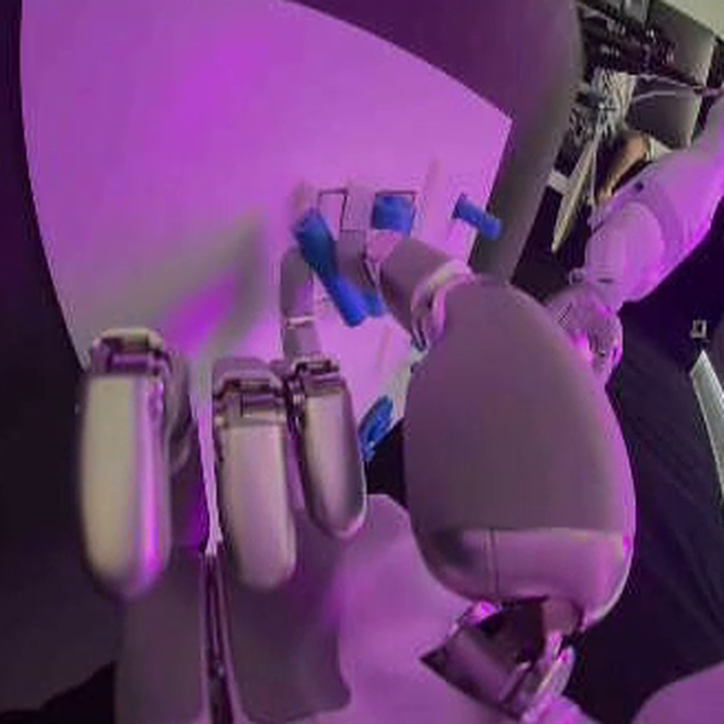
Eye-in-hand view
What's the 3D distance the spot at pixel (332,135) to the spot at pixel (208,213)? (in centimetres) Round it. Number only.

7

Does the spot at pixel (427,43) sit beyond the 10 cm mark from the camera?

yes

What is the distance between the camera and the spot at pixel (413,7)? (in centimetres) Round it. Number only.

12

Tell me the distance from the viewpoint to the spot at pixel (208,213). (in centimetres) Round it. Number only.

10

